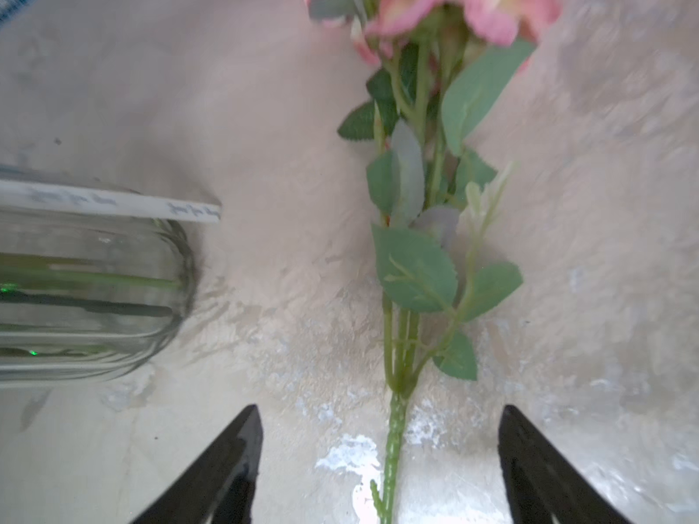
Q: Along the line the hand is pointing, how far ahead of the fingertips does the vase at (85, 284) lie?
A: About 51 mm
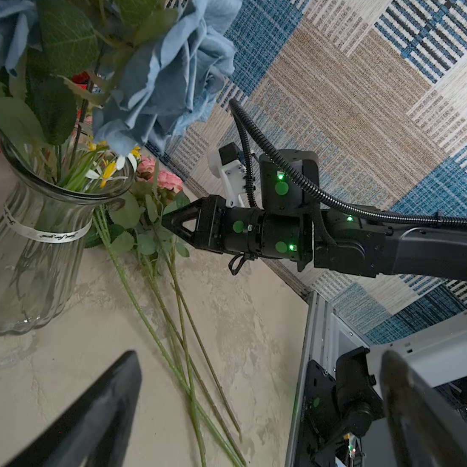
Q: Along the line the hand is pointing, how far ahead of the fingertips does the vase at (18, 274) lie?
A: About 139 mm
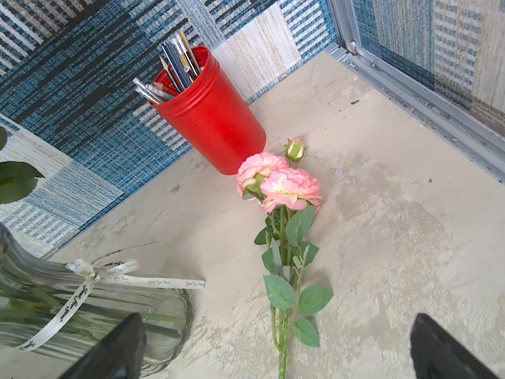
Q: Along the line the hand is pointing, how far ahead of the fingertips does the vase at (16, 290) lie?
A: About 78 mm
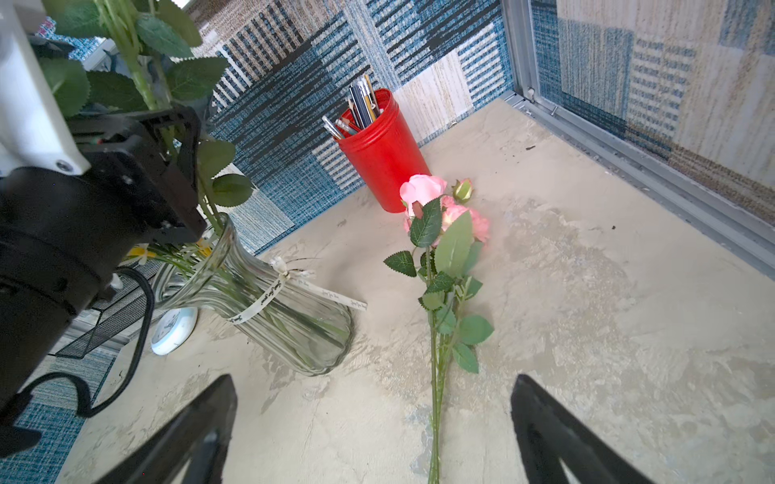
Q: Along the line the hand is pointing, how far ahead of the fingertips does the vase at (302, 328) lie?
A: About 179 mm
